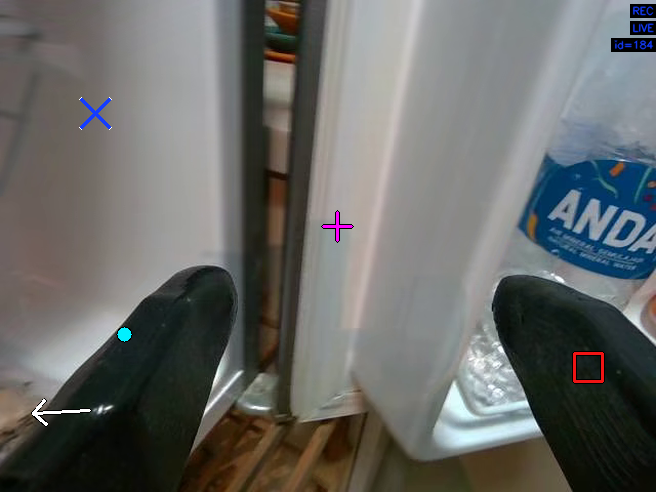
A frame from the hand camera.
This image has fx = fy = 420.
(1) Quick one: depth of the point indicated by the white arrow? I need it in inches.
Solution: About 8.1 in from the camera.
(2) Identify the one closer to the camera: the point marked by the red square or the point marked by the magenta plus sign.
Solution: The point marked by the red square.
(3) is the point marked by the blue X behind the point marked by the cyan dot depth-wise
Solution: yes
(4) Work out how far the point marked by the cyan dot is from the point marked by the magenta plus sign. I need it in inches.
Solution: Just about 5.6 in.
